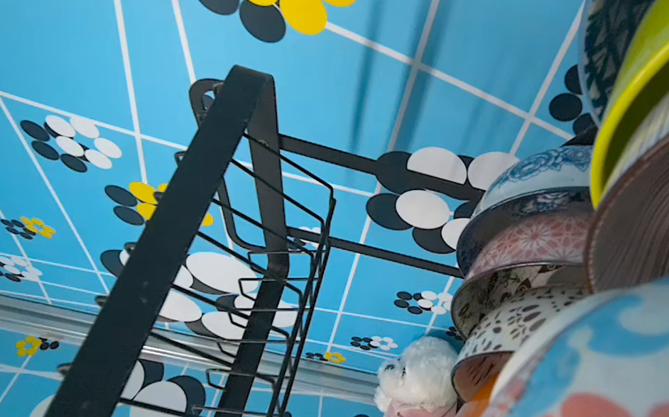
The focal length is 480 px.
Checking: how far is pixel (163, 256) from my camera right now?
19.4 cm
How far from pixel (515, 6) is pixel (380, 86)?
11.7 cm
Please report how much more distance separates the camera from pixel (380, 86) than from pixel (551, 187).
20.1 cm
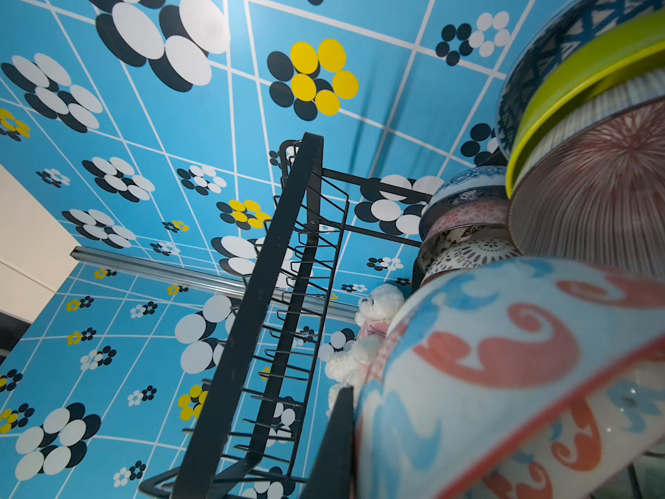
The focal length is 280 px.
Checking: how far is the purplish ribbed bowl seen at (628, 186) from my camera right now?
14.0 cm
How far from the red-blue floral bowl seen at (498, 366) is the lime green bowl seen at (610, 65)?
12.6 cm
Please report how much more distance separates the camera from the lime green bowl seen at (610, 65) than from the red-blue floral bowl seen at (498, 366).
4.3 cm
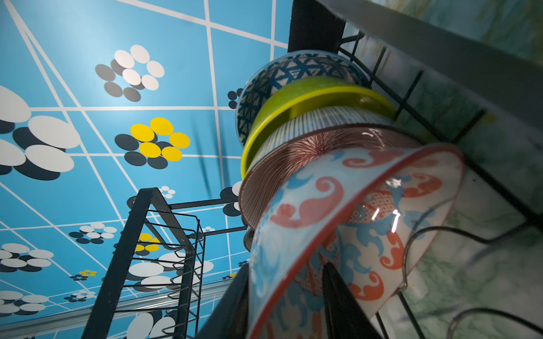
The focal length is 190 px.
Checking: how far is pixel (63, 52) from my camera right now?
23.0 cm
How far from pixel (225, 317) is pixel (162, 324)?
87.6 cm
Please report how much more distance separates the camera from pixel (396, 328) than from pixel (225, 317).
9.2 cm
